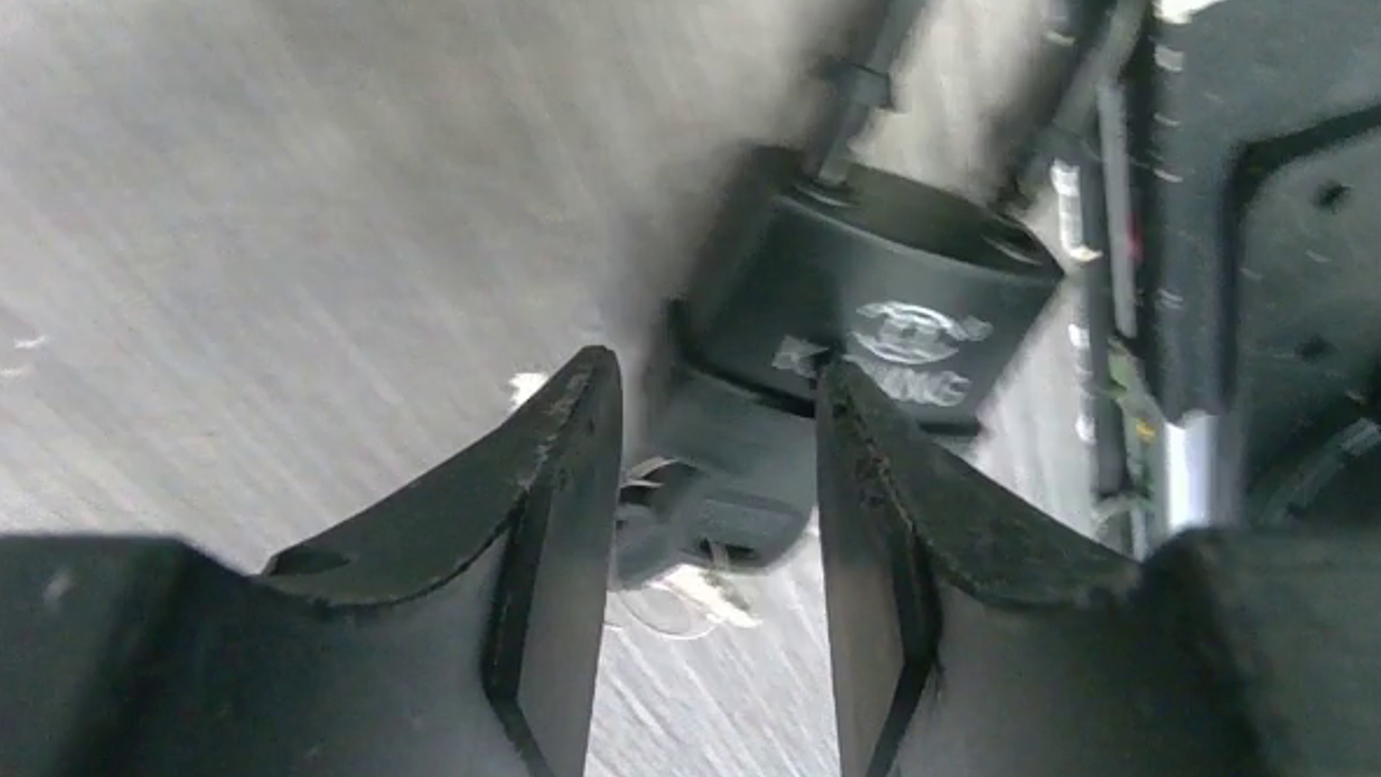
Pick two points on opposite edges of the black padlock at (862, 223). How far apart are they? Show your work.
Physical span ≈ 5.1 cm
Endpoints: (750, 160), (1035, 320)
Span in the image = √((1035 - 750)² + (320 - 160)²) = 327 px
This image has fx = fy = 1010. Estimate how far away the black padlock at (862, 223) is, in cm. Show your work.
Depth = focal length × physical span / span in the image = 1010 × 5.1 / 327 = 15.8 cm
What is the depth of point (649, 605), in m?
0.22
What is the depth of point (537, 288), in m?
0.16
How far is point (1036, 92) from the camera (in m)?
0.16
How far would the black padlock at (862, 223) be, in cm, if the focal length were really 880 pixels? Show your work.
Depth = focal length × physical span / span in the image = 880 × 5.1 / 327 = 13.7 cm
